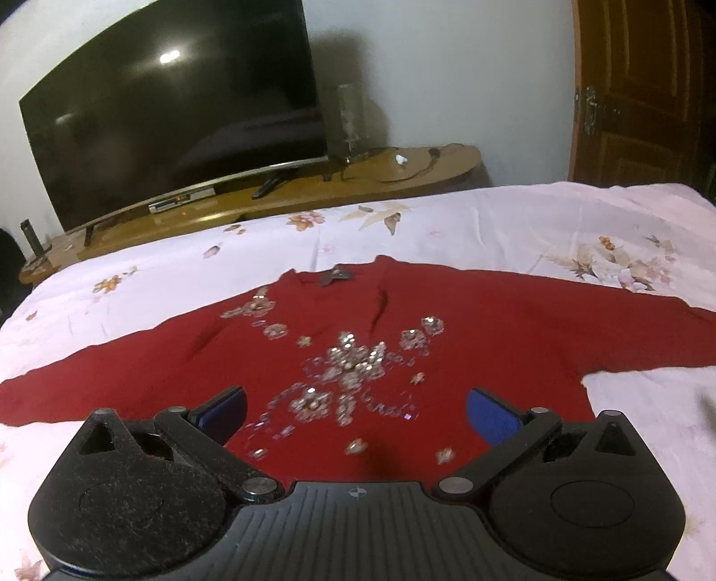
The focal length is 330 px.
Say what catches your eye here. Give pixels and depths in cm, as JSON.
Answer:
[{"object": "pale pink floral sheet", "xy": [513, 224], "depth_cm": 47.9}, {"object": "low wooden TV bench", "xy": [312, 191], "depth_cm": 90.7}, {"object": "large dark TV", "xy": [171, 111], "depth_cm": 80.3}, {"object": "red long-sleeved sweater", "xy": [469, 339], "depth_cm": 30.2}]

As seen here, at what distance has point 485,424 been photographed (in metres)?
0.12

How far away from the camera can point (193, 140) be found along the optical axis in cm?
88.1

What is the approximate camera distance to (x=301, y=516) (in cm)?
5.1

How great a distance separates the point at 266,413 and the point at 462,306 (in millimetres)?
216

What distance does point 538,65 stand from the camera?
887mm

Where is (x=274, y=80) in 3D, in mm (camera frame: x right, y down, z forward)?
(-238, -653, 776)

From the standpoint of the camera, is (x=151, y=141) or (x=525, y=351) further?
(x=151, y=141)

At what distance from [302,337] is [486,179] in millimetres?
1196

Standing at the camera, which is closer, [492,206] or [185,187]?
[492,206]

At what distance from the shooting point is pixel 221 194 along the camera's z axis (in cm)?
103.0

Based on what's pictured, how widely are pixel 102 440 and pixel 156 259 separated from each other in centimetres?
59.1

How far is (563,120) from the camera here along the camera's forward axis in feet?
3.33

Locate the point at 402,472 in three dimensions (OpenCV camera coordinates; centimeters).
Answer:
(3.2, 12.0, 22.2)

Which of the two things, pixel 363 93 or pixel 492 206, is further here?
pixel 363 93

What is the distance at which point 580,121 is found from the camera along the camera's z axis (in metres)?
0.90

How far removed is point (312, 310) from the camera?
377 millimetres

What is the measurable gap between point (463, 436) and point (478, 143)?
1.22 m
